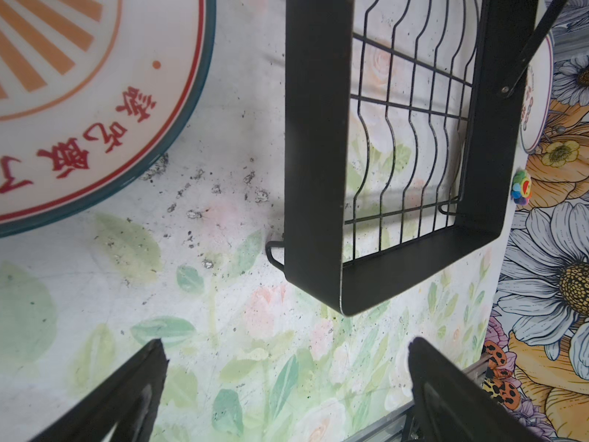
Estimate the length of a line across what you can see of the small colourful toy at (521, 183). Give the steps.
True size ≈ 7.2 cm
Endpoints: (519, 204), (524, 169)
Size in the image = √((524 - 519)² + (204 - 169)²) = 35 px
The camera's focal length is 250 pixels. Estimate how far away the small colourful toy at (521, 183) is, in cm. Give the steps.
Distance = focal length × true size / size in the image = 250 × 7.2 / 35 = 51.4 cm
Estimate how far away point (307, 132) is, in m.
0.134
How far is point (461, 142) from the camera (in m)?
0.325
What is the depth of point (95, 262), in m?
0.127
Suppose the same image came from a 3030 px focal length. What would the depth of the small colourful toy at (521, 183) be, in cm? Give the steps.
Distance = focal length × true size / size in the image = 3030 × 7.2 / 35 = 623.3 cm
